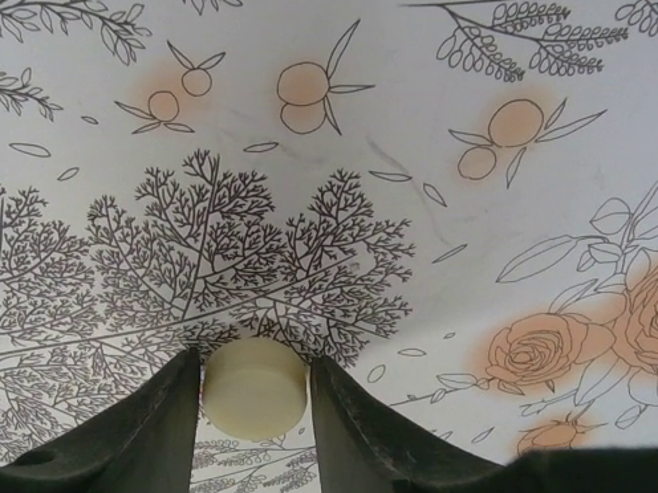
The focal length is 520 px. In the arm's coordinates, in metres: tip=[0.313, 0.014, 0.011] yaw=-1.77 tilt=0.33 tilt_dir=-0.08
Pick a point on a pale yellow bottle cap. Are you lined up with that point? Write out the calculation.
Pale yellow bottle cap: at (255, 387)
Spot straight below the gripper: (253, 363)
Error right in the picture: about 0.001 m
Error up in the picture: about -0.001 m
Picture right, in the arm's axes = (cos(yaw), sin(yaw)) = (cos(-1.77), sin(-1.77)) = (-0.198, -0.980)
Picture up, in the arm's axes = (-sin(yaw), cos(yaw)) = (0.980, -0.198)
Move = error right * picture right + error up * picture up = 0.001 * (-0.198, -0.980) + (-0.001) * (0.980, -0.198) = (-0.001, -0.001) m
Goal = tip + move = (0.313, 0.014) + (-0.001, -0.001) = (0.312, 0.013) m
Distance to move = sqrt((-0.001)^2 + (-0.001)^2) = 0.001 m
Lined up (within 0.02 m)? 0.001 < 0.02, so yes
